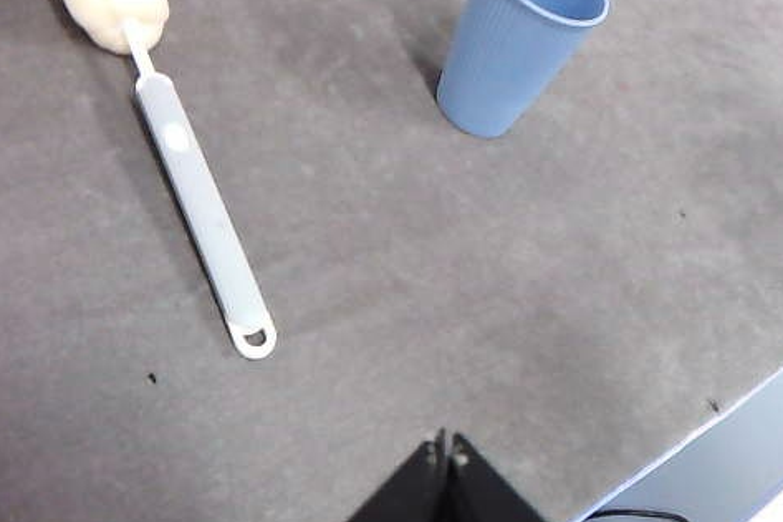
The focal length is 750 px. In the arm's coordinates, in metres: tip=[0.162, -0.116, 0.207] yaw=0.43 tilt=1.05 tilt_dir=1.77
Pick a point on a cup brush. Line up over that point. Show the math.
Cup brush: pixel (187, 176)
Spot straight below the gripper: below the picture
Offset right in the picture ≈ -0.068 m
Offset up in the picture ≈ 0.225 m
Picture right, in the arm's axes = (cos(yaw), sin(yaw)) = (cos(0.43), sin(0.43)) = (0.909, 0.417)
Picture up, in the arm's axes = (-sin(yaw), cos(yaw)) = (-0.417, 0.909)
Move = offset right × picture right + offset up × picture up = -0.068 × (0.909, 0.417) + 0.225 × (-0.417, 0.909) = (-0.156, 0.176) m
New position = tip + move = (0.162, -0.116) + (-0.156, 0.176) = (0.006, 0.060) m
Distance to move = √((-0.156)² + 0.176²) = 0.235 m
Already lined up (within 0.02 m)? 0.235 ≥ 0.02, so no
